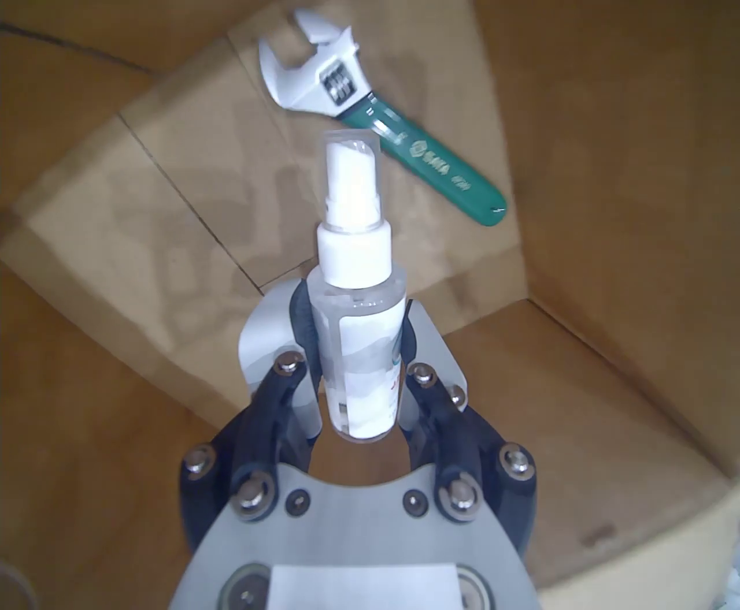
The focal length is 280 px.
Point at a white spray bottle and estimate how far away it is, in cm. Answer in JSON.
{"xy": [355, 286], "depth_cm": 10.2}
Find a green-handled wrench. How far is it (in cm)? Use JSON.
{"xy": [332, 85], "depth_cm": 12.4}
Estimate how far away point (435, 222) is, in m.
0.173
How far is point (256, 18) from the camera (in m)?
0.109
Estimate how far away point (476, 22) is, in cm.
12.2
